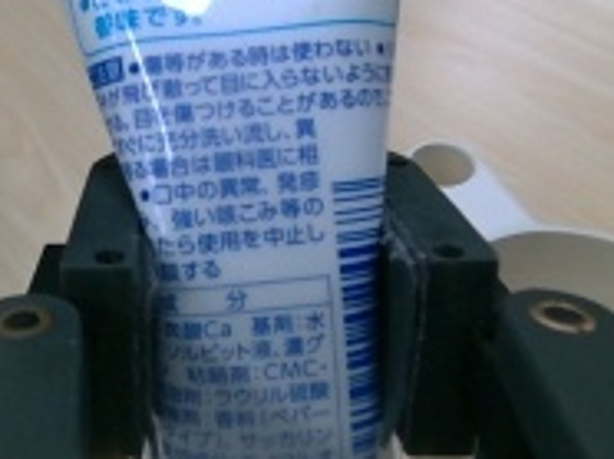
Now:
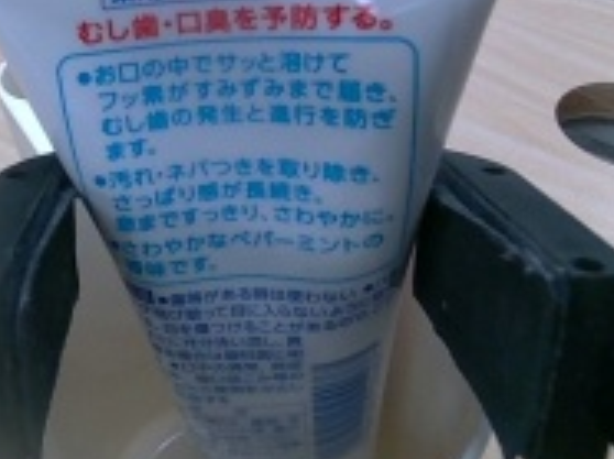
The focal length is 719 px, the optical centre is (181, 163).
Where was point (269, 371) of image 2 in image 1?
moved
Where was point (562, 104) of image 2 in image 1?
out of view
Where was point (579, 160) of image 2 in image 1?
out of view
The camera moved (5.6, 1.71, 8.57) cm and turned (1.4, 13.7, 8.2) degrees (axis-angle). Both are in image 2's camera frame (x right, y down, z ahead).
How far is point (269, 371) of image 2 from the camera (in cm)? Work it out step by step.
In image 1: it moved, so can't triangulate
Depth by eye ≈ 9.5 cm
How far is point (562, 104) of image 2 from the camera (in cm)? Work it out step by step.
In image 1: out of view, so can't triangulate
Depth by eye ≈ 28.0 cm
